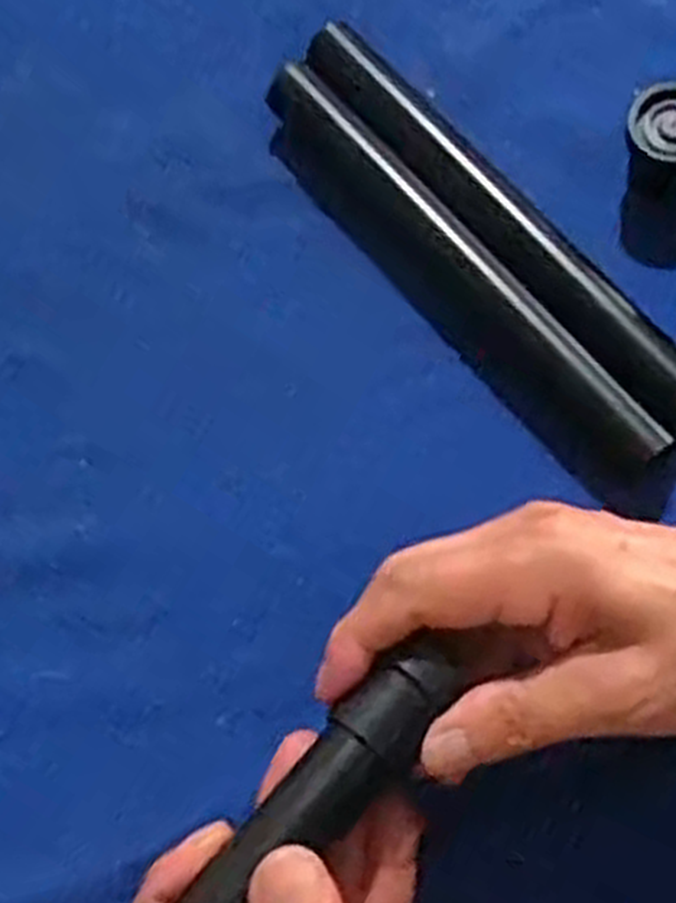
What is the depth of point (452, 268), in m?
0.418
